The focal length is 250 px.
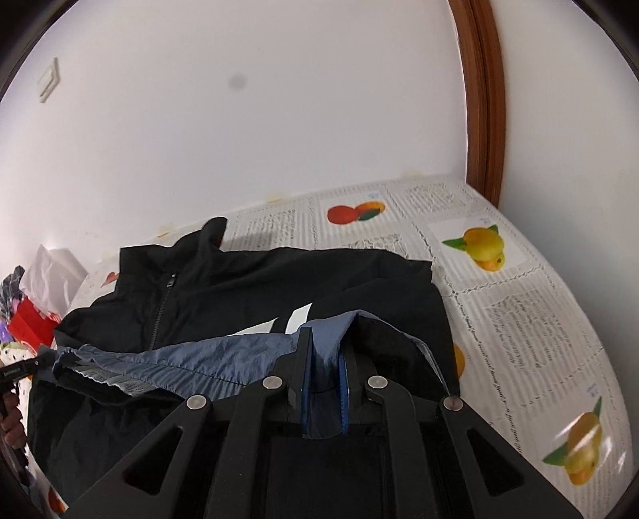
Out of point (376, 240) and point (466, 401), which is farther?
point (376, 240)

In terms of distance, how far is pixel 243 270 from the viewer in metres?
0.24

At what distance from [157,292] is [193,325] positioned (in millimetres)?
104

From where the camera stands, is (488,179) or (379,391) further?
(488,179)

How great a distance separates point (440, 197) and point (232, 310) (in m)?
0.29

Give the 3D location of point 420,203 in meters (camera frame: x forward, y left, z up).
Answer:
(0.296, -0.130, 0.088)

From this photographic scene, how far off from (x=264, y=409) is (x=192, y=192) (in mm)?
401

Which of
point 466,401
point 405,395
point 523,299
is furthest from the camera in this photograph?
point 523,299

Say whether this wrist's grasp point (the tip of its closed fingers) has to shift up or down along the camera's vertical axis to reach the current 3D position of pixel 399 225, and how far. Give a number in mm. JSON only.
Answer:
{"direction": "up", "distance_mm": 89}

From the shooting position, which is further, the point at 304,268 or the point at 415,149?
the point at 415,149

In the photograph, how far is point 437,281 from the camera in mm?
198

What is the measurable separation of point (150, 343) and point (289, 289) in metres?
0.18

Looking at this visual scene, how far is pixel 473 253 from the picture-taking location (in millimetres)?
213

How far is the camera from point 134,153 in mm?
295

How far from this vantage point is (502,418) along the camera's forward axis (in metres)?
0.10

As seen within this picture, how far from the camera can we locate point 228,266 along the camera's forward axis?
24.5cm

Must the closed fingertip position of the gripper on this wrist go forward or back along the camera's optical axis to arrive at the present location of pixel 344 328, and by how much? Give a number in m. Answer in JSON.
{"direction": "back", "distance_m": 0.025}

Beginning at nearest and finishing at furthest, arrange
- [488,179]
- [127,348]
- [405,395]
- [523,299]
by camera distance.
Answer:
1. [405,395]
2. [523,299]
3. [127,348]
4. [488,179]

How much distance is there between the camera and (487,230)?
23.2cm

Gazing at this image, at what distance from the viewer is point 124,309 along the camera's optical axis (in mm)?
270

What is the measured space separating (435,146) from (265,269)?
0.33 metres

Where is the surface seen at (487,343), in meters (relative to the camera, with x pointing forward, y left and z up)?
(0.146, -0.123, -0.054)

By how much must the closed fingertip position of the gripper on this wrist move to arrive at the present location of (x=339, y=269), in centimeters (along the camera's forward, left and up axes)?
(8.7, -1.5, 3.8)

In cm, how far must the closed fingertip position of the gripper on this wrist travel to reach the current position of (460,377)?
10.0

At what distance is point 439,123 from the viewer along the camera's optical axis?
307mm

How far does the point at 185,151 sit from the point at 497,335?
0.46 m

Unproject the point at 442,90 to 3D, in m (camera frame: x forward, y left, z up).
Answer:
(0.269, -0.187, 0.279)
